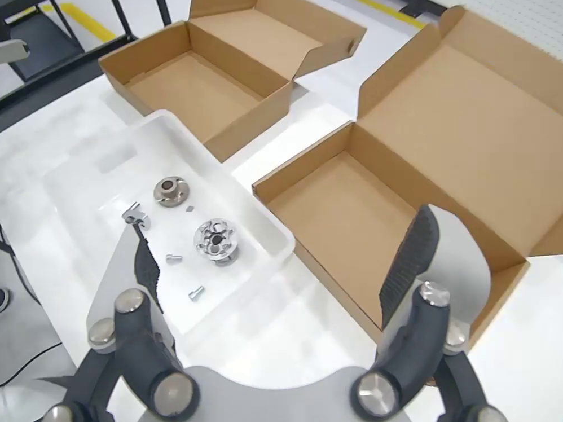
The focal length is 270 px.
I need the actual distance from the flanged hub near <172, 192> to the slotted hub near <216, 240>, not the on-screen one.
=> 121 millimetres.
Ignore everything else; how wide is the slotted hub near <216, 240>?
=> 54 millimetres.
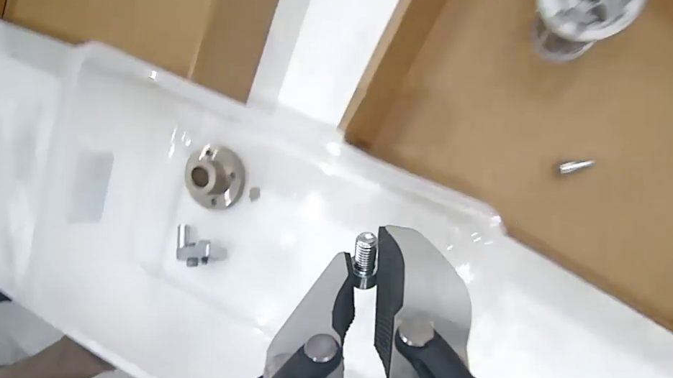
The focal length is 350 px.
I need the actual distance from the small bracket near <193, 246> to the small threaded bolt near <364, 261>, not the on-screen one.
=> 253 millimetres.
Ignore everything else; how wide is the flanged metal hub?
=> 51 millimetres.
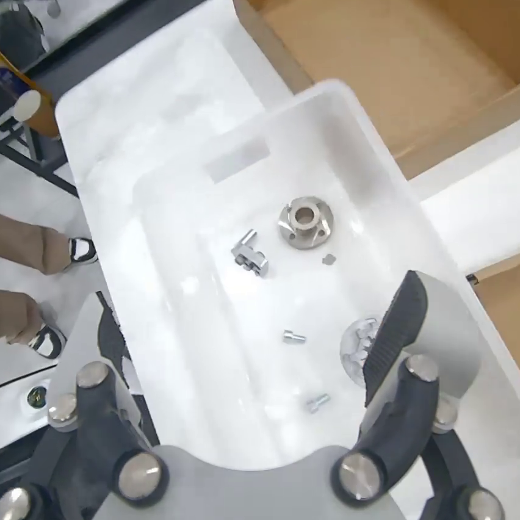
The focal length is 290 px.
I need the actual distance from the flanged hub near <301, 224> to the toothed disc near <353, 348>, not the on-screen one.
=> 133 millimetres.
